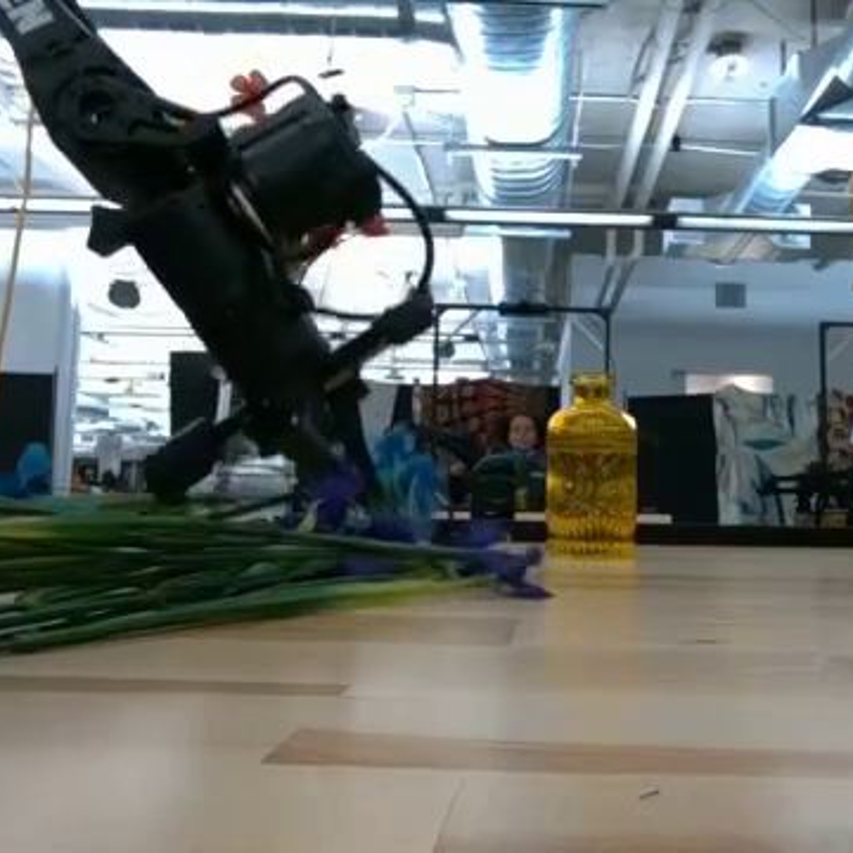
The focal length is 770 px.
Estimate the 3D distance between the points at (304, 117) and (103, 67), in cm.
10.1
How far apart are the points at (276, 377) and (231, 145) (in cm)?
12.8
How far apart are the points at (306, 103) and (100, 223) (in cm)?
13.1
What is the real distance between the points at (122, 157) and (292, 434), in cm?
16.9
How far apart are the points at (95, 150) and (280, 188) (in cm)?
9.3
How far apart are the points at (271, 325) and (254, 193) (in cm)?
7.4
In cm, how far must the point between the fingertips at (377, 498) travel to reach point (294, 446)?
6.8
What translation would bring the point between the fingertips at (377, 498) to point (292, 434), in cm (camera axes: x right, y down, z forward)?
-3.8, -4.1, -4.9
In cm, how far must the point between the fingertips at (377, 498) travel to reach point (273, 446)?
7.7
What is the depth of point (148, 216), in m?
0.403
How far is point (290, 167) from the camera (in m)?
0.421
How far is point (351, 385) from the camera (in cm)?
45.5
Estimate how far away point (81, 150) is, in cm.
39.7
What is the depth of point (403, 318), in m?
0.440
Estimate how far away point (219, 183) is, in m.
0.423
